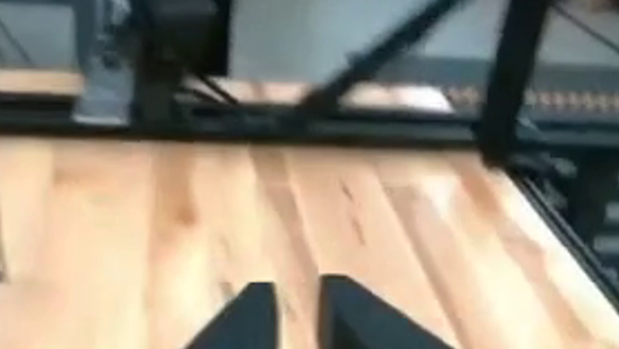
Q: Would you say the spot at pixel (493, 345) sits under 42 inches away from the camera?
A: Yes
Q: From this vantage point, how far off is the spot at pixel (21, 314) in inches?
A: Around 20.0 inches
Q: What is the distance between the camera and the spot at pixel (395, 145) in inches?
A: Around 34.1 inches
